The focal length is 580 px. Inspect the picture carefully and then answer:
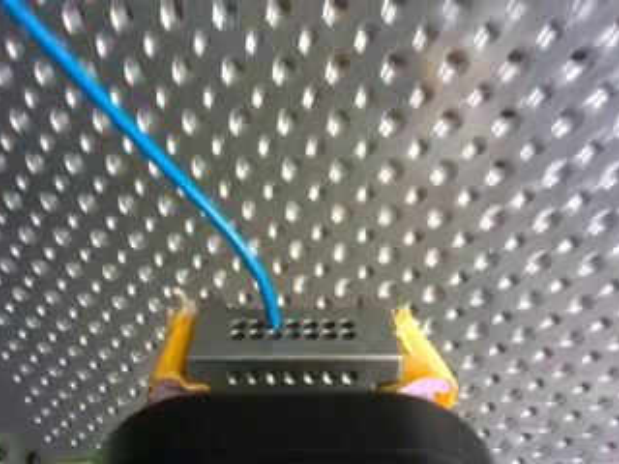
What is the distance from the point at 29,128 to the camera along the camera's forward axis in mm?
252

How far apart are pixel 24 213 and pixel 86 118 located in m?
0.070

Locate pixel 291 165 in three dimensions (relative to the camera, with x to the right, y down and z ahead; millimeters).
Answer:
(-8, -28, 241)

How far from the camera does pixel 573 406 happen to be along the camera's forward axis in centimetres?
28.7

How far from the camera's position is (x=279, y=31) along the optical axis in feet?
0.689

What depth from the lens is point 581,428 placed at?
0.966ft

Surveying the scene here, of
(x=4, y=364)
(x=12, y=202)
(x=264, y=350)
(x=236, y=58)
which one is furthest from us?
(x=4, y=364)

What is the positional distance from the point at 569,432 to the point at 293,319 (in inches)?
9.27

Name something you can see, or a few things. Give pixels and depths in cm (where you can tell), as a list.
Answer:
- blue cable [163, 163]
- perforated table [498, 194]: 23.1 cm
- grey connector [293, 343]: 11.4 cm

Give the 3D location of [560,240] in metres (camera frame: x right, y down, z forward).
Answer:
(0.100, 0.004, 0.238)

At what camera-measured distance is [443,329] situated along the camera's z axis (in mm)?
275

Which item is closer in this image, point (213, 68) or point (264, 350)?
point (264, 350)

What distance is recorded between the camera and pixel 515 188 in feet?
0.749

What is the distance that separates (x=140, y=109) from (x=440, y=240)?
0.136 m

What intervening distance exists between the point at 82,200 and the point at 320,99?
127mm

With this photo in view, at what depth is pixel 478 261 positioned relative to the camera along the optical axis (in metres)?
0.251

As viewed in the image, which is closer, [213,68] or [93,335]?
[213,68]

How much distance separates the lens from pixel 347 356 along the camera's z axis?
0.110 meters
